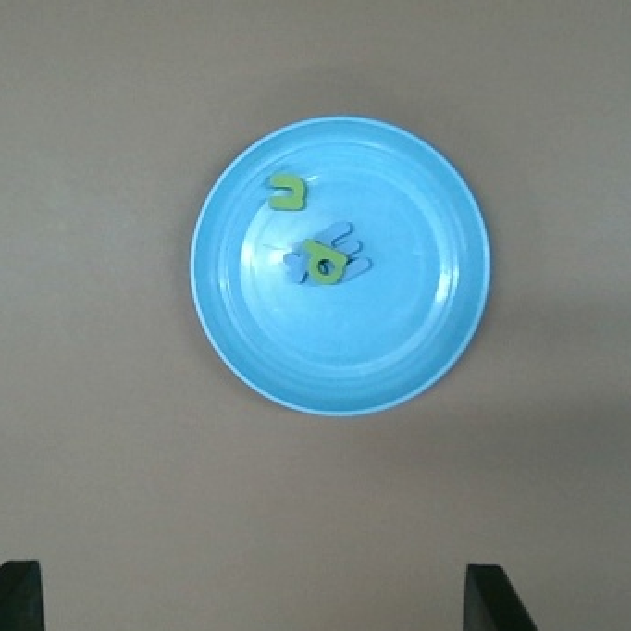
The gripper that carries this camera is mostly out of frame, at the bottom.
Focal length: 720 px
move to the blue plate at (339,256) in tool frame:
37 millimetres right; 86 millimetres up; 328 millimetres forward
